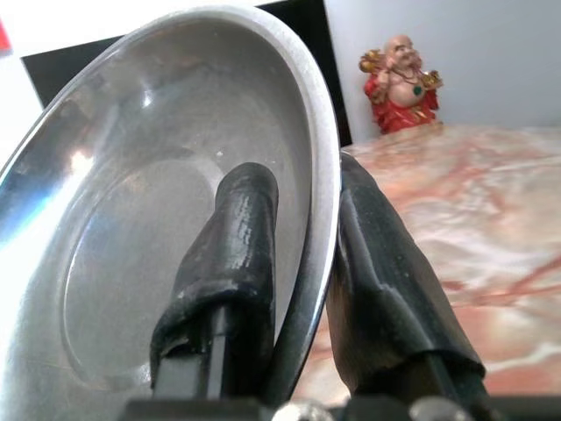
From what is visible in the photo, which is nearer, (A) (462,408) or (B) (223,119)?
(A) (462,408)

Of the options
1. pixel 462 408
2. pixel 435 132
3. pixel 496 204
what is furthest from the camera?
pixel 435 132

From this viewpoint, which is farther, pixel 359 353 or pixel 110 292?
pixel 110 292

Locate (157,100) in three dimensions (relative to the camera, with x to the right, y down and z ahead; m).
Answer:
(-0.061, -0.053, 0.174)

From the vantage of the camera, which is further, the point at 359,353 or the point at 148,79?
the point at 148,79

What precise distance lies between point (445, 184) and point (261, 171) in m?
0.534

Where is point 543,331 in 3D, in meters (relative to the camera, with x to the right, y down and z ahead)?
(0.182, 0.086, 0.239)

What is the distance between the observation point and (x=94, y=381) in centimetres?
13.5

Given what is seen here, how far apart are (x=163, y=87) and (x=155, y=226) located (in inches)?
2.75

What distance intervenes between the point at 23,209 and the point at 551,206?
500 mm

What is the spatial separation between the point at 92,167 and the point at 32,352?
3.63 inches

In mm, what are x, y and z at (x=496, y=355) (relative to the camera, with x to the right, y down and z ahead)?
(143, 98, 229)

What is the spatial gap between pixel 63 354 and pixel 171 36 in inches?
5.68

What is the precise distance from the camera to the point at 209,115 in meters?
0.151

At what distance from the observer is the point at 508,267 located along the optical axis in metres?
0.314

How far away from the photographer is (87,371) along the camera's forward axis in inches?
5.46

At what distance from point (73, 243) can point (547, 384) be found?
275 mm

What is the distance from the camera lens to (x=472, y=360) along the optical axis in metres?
0.064

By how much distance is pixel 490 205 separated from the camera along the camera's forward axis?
44.0 cm

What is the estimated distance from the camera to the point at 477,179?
0.535 meters

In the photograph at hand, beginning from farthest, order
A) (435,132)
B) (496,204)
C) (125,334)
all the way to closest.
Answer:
(435,132)
(496,204)
(125,334)

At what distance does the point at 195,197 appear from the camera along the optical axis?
5.59 inches

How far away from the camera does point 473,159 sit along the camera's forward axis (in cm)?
64.7
